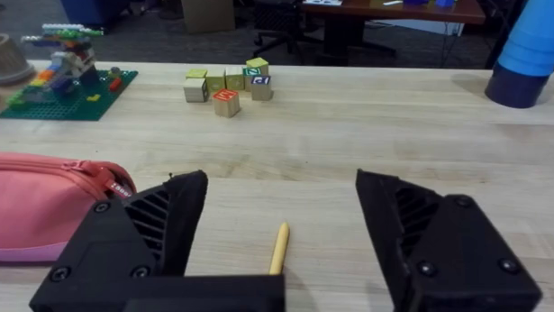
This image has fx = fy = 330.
1. Could you estimate how far pixel (317, 216) is from the camera in mm?
361 millimeters.
2. Camera distance of pixel (370, 51) in mm?
2593 millimeters.
3. the camera and pixel (48, 116) more than 300 millimeters apart?
Yep.
4. Given 700 millimeters, is pixel (60, 199) nearer the camera than that?
Yep.
